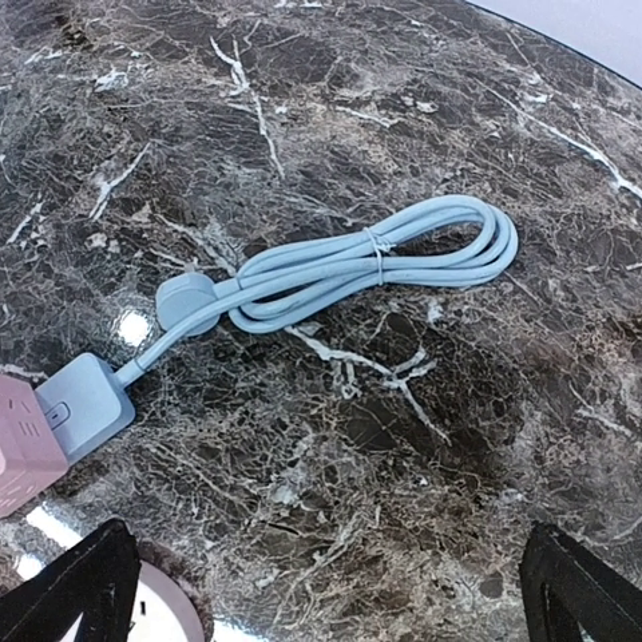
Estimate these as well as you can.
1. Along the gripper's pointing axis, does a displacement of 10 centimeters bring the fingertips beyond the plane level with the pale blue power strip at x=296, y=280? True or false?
False.
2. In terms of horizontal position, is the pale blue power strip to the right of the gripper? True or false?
False.
